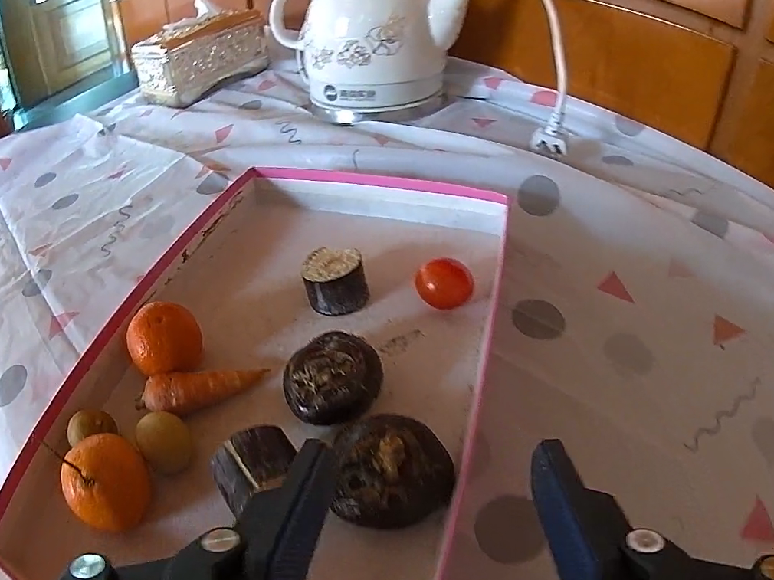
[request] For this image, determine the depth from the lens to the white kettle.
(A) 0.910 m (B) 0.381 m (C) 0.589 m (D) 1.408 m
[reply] B
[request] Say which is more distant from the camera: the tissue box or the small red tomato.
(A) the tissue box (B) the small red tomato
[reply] A
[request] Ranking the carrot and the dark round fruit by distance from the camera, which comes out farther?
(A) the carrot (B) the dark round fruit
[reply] A
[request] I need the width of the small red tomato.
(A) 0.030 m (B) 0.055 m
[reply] A
